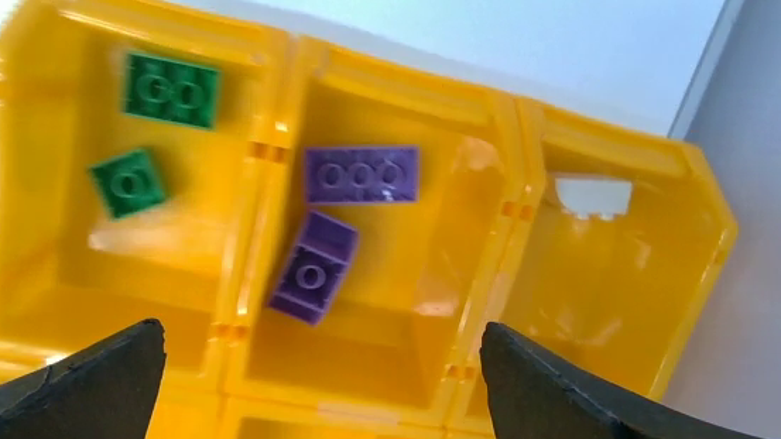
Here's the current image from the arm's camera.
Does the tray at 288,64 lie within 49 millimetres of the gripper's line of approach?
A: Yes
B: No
A
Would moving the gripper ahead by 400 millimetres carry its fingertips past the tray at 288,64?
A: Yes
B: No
A
